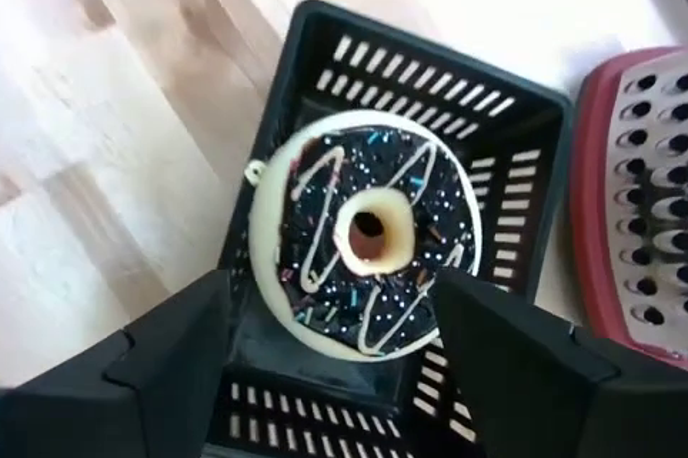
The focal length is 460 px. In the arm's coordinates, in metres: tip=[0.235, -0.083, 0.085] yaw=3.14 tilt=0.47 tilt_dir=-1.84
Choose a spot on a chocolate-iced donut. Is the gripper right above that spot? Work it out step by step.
Chocolate-iced donut: at (366, 233)
Going straight down, the gripper lands at: (320, 284)
Gap right in the image ≈ 0.018 m
Gap up in the image ≈ 0.016 m
Image right, in the arm's axes = (cos(yaw), sin(yaw)) = (cos(3.14), sin(3.14)) = (-1.000, 0.002)
Image up, in the arm's axes = (-sin(yaw), cos(yaw)) = (-0.002, -1.000)
Move = gap right × image right + gap up × image up = 0.018 × (-1.000, 0.002) + 0.016 × (-0.002, -1.000) = (-0.018, -0.016) m
New position = tip + move = (0.235, -0.083) + (-0.018, -0.016) = (0.217, -0.099) m
Length of the move = √((-0.018)² + (-0.016)²) = 0.024 m
Lined up (within 0.02 m)? 0.024 ≥ 0.02, so no
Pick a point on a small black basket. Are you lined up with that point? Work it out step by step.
Small black basket: at (516, 120)
Going straight down, the gripper lands at: (320, 284)
Gap right in the image ≈ 0.089 m
Gap up in the image ≈ 0.064 m
Image right, in the arm's axes = (cos(yaw), sin(yaw)) = (cos(3.14), sin(3.14)) = (-1.000, 0.002)
Image up, in the arm's axes = (-sin(yaw), cos(yaw)) = (-0.002, -1.000)
Move = gap right × image right + gap up × image up = 0.089 × (-1.000, 0.002) + 0.064 × (-0.002, -1.000) = (-0.089, -0.064) m
New position = tip + move = (0.235, -0.083) + (-0.089, -0.064) = (0.146, -0.147) m
Length of the move = √((-0.089)² + (-0.064)²) = 0.110 m
Lined up (within 0.02 m)? 0.110 ≥ 0.02, so no
